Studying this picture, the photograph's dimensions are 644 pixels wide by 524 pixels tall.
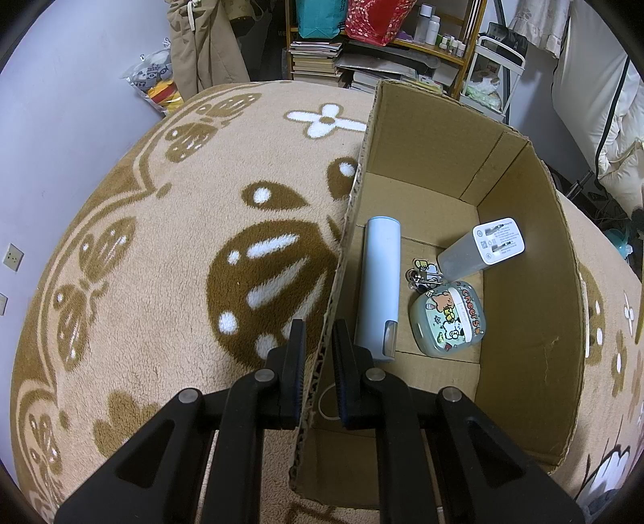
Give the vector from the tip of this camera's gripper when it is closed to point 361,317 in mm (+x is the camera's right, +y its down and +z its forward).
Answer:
(28, 0, 26)

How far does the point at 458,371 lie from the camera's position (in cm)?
16.3

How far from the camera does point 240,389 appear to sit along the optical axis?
69 mm

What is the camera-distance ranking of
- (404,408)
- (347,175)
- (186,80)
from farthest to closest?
(186,80) → (347,175) → (404,408)

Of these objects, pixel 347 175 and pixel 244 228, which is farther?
pixel 347 175

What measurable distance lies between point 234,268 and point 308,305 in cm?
6.6

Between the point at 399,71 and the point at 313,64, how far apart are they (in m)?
0.329

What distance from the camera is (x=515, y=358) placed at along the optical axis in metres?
0.124

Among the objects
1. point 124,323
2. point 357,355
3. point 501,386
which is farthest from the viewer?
point 124,323

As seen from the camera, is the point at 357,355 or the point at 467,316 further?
the point at 467,316

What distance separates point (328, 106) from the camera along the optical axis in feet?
0.993

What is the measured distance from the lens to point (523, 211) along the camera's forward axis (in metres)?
0.147

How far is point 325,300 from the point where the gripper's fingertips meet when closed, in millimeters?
53

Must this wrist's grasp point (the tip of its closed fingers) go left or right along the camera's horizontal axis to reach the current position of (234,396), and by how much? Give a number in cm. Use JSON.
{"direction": "left", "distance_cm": 2.5}

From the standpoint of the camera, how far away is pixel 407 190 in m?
0.230

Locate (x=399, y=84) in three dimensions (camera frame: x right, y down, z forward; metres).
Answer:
(0.060, -0.132, 0.142)

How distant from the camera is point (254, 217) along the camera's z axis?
0.211 m

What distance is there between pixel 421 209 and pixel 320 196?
0.097m

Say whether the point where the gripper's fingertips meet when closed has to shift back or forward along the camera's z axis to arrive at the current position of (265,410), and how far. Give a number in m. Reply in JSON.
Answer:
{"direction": "back", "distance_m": 0.065}

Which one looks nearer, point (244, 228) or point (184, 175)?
point (244, 228)

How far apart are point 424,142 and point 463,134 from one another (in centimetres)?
3.6

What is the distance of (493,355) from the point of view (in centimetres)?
15.0

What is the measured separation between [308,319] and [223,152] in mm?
216

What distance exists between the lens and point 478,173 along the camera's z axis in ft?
0.617

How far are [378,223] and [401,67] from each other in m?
0.930

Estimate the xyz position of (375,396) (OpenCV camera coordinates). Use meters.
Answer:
(0.018, 0.042, 0.070)

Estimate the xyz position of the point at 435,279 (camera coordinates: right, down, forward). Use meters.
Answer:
(0.098, 0.014, 0.191)
